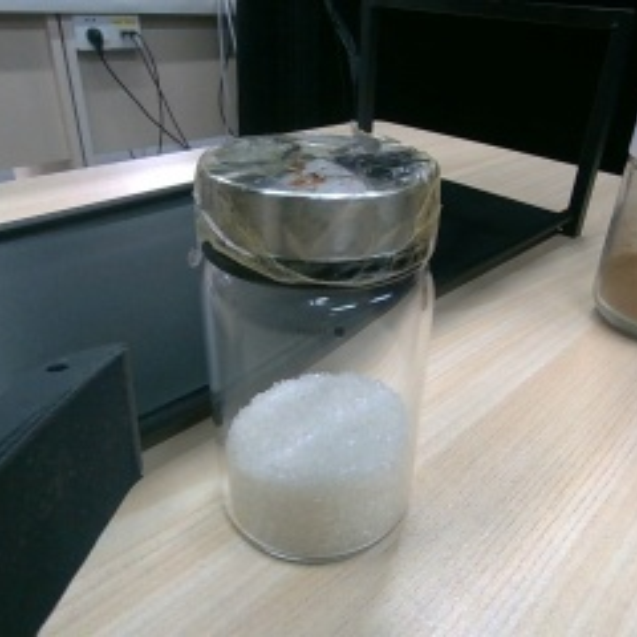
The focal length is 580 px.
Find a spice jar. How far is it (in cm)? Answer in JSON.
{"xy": [317, 203], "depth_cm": 11.6}
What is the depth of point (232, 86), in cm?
178.5
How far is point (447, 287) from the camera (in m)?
0.309
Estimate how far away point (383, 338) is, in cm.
13.5
